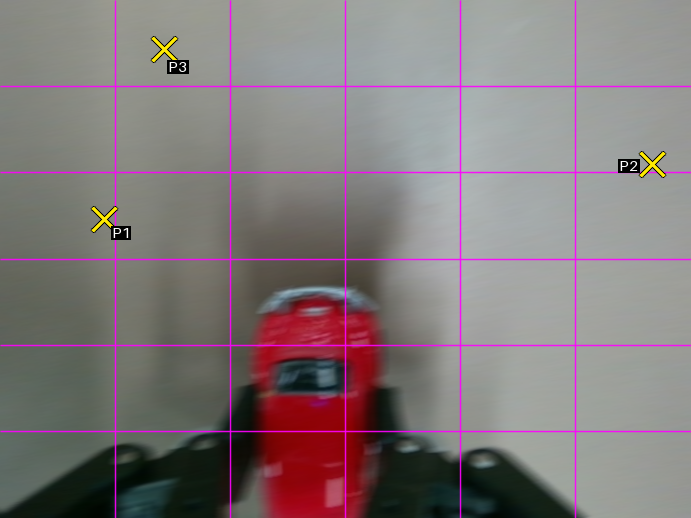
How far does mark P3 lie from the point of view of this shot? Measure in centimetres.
16.3
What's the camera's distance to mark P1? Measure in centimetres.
17.3
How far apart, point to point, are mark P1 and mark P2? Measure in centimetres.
22.8
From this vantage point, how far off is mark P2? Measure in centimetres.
17.0
